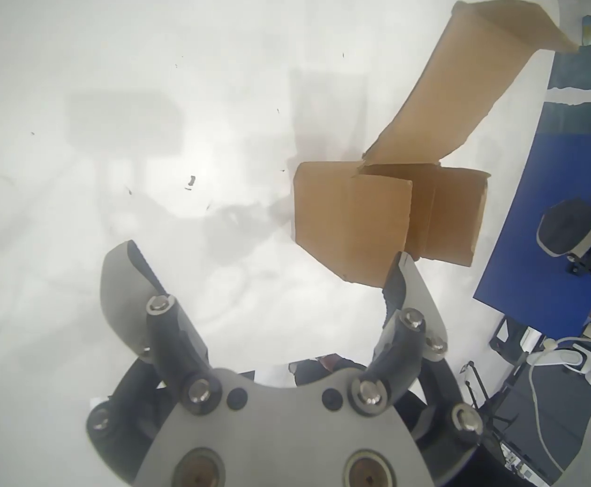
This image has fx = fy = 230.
Say whether the spot at pixel [435, 35] sits closer to the lens than the spot at pixel [436, 113] does. Answer yes or no. -> no
Say whether the spot at pixel [163, 342] sits closer to the lens than the carton at [352, 226] does. Answer yes or no. -> yes
Say whether the spot at pixel [60, 201] sits closer to the lens than the spot at pixel [455, 409] does. Answer yes or no. -> no
Estimate the true distance between the carton at [352, 226] and the spot at pixel [455, 409]. [cm] -> 9.8
So how far away from us is the spot at pixel [159, 136] in this picture? [cm] -> 15.3
please estimate depth for the spot at pixel [147, 19]
[cm] -> 12.9
